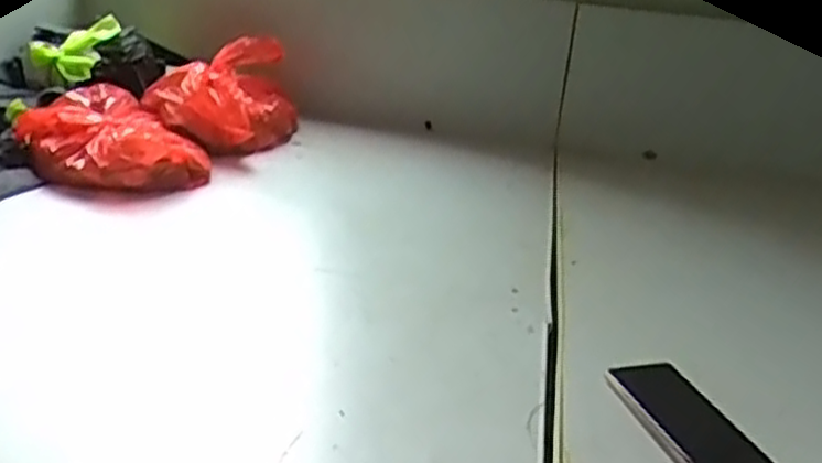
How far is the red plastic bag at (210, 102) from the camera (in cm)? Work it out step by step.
Edge pixels: (140, 100), (291, 101)
True size ≈ 23.1 cm
Apparent size = √((291 - 140)² + (101 - 100)²) = 151 px
Focal length ≈ 810 px
Distance = focal length · true size / apparent size = 810 · 23.1 / 151 = 123.9 cm
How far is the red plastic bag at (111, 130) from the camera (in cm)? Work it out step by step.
Edge pixels: (15, 138), (203, 148)
True size ≈ 25.5 cm
Apparent size = √((203 - 15)² + (148 - 138)²) = 188 px
Distance = focal length · true size / apparent size = 810 · 25.5 / 188 = 109.9 cm
